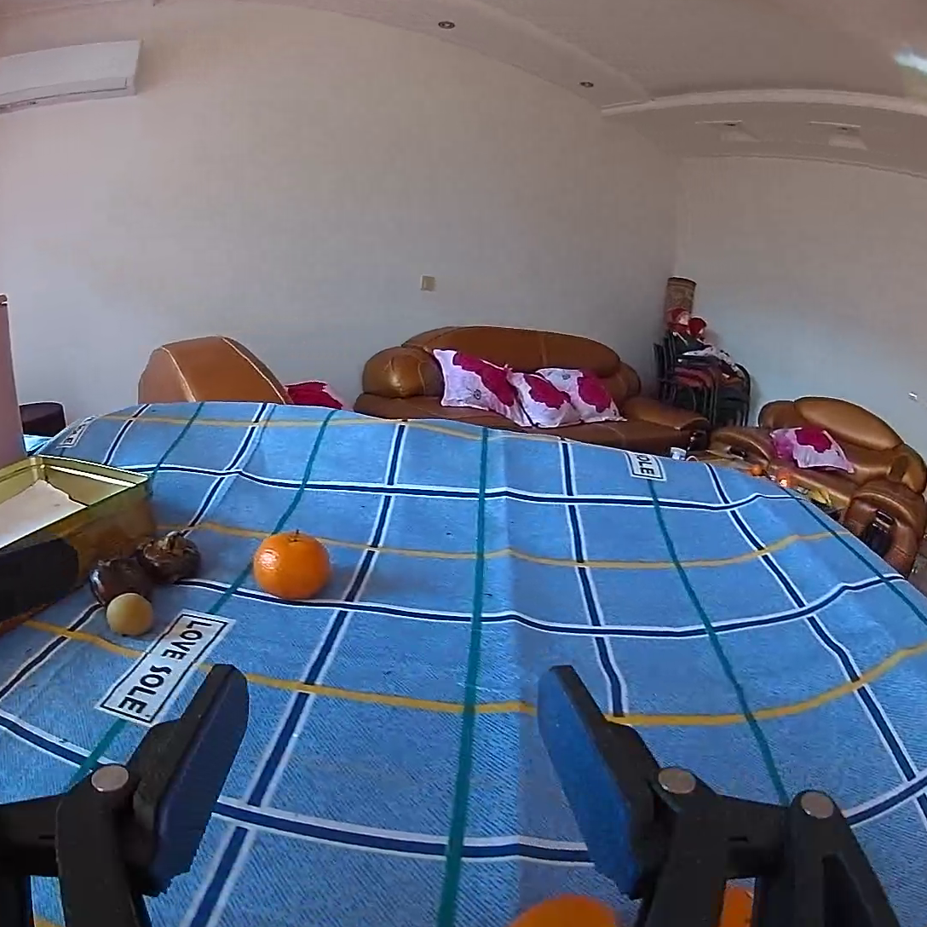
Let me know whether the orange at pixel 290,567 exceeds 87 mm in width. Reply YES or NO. NO
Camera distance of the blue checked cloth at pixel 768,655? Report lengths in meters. 0.250 m
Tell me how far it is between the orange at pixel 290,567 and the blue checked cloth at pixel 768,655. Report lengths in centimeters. 30.0 cm
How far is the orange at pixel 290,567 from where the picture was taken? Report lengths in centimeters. 31.1 cm
